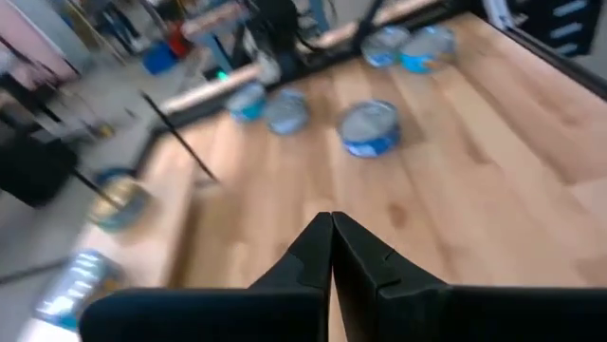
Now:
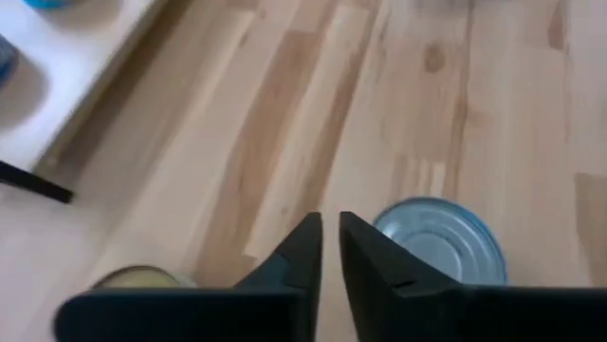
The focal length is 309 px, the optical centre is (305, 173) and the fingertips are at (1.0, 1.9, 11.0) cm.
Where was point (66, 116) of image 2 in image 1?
out of view
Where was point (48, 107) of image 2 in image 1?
out of view
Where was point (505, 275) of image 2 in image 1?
out of view
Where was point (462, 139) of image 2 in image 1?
[457, 274]
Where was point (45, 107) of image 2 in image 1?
out of view
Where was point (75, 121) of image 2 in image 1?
out of view
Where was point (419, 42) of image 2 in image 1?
[379, 205]
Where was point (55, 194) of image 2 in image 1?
out of view
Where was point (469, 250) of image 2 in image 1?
out of view
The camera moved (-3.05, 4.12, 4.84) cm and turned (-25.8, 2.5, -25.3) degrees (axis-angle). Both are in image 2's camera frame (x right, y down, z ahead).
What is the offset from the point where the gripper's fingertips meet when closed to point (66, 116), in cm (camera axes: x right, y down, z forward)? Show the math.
In image 1: out of view, so can't triangulate
Depth by eye ≈ 23.7 cm
Right of the camera ≈ -18.6 cm
Down from the camera ≈ -4.5 cm
Offset = (right, down, depth) - fingertips = (-18.6, -4.5, 23.7) - (1.0, 1.9, 11.0) = (-19.6, -6.4, 12.7) cm
Is that point where the fingertips would close? no
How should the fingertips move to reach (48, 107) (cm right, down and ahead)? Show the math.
In image 1: out of view, so can't triangulate
Depth by eye ≈ 24.2 cm
Right of the camera ≈ -20.4 cm
Down from the camera ≈ -5.3 cm
Offset = (right, down, depth) - fingertips = (-20.4, -5.3, 24.2) - (1.0, 1.9, 11.0) = (-21.4, -7.2, 13.2) cm
Is that point where the fingertips would close? no
